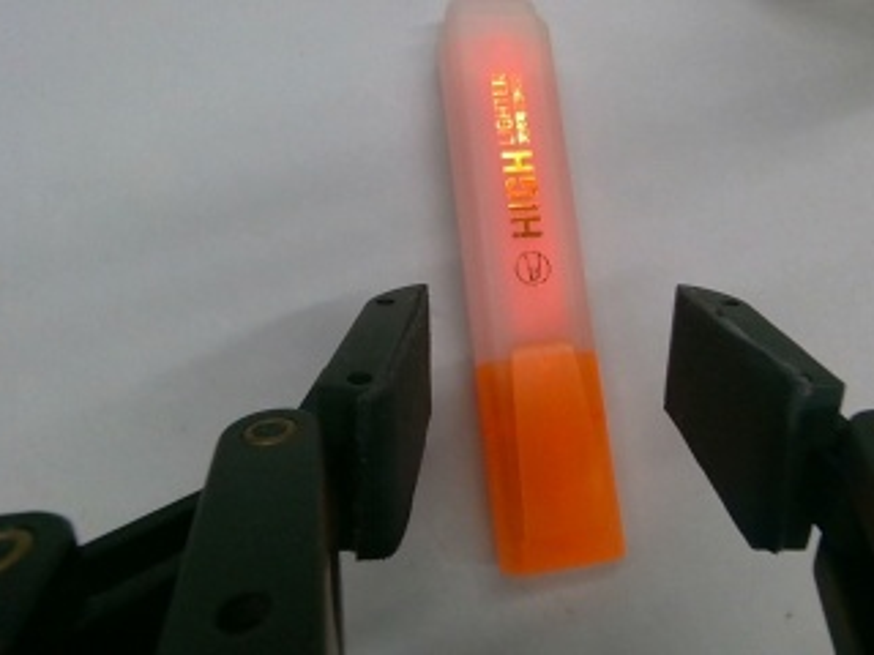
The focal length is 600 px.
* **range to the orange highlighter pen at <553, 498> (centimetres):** 11
